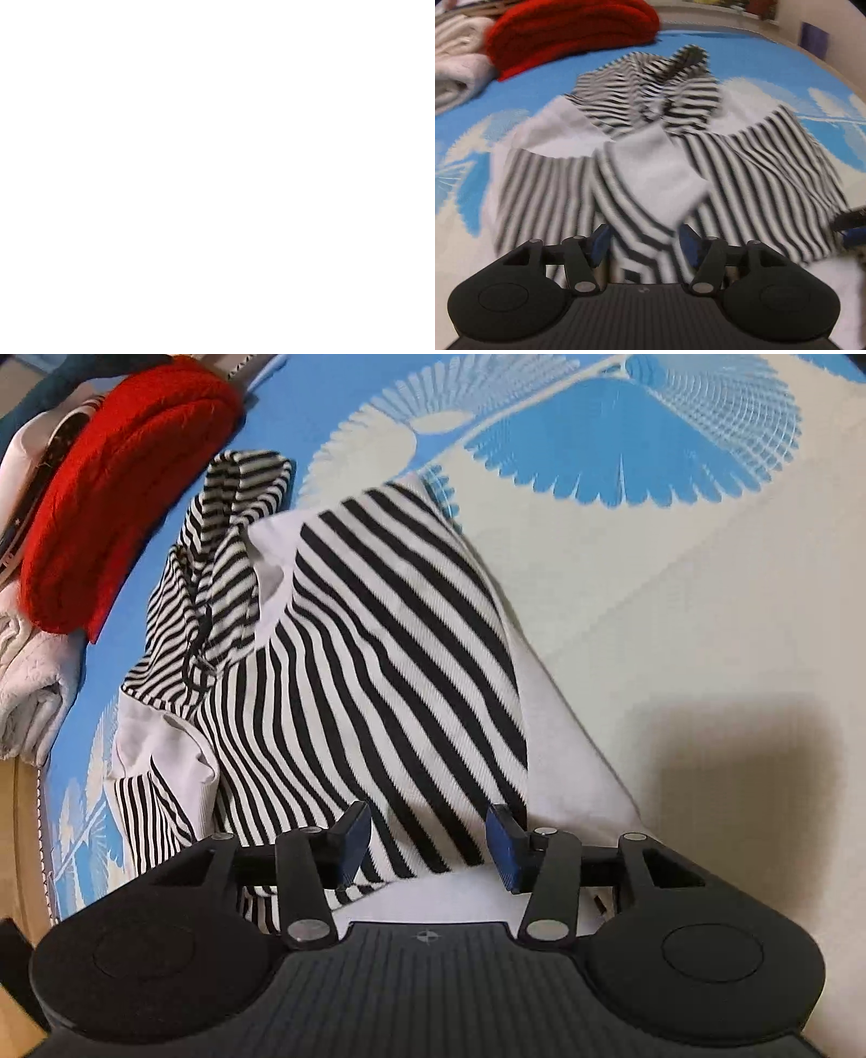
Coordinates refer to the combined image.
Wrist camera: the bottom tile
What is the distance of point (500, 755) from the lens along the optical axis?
0.171 metres

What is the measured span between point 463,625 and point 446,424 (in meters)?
0.186

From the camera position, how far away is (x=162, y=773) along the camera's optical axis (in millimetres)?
304

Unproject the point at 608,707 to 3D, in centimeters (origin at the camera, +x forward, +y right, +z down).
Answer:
(16.3, 7.7, -0.6)

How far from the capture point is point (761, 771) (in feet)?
0.409

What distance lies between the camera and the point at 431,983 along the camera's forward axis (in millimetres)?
47

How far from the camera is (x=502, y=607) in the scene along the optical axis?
0.648ft

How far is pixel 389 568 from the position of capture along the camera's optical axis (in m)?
0.208

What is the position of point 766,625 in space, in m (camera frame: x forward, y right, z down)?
(0.131, 0.149, -0.043)

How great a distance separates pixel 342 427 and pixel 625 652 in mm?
345

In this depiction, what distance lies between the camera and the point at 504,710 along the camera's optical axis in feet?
0.570

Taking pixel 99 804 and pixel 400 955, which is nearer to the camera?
pixel 400 955

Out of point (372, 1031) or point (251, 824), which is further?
point (251, 824)

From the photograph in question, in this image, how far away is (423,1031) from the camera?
38 mm

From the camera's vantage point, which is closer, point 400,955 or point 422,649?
point 400,955

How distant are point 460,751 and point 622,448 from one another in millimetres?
198

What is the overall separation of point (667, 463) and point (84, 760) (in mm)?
882
